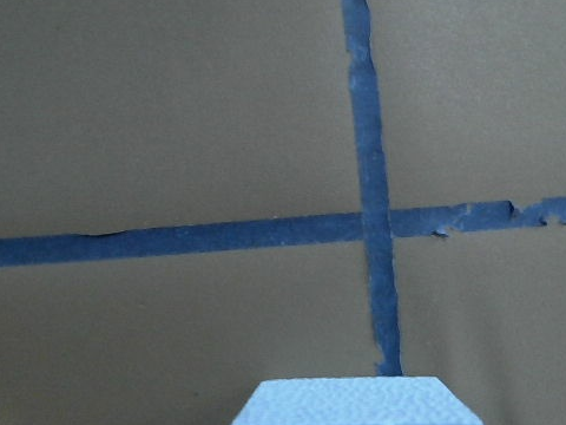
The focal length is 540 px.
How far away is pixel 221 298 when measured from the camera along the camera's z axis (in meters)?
0.186

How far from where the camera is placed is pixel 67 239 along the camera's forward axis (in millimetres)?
192

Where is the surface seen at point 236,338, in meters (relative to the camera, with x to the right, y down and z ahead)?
(-0.016, 0.043, 0.185)

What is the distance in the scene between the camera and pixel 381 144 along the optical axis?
0.189 m

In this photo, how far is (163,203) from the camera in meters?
0.191

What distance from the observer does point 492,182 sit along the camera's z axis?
185mm

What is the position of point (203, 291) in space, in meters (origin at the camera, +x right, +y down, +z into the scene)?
(-0.027, 0.027, 0.187)

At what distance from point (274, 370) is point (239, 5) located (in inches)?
5.01

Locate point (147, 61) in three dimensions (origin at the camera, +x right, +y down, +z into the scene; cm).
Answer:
(-4.7, -5.2, 19.7)

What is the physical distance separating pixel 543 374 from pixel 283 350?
3.47 inches

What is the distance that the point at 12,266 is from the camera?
0.630 feet

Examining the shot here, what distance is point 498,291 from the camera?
0.593ft

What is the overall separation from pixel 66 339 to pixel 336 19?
14.4 centimetres

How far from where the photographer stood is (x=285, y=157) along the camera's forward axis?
0.190 m

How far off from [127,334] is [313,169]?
85mm

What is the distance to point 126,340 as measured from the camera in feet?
0.614

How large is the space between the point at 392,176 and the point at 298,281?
4.8 cm

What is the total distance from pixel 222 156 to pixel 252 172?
1.2cm
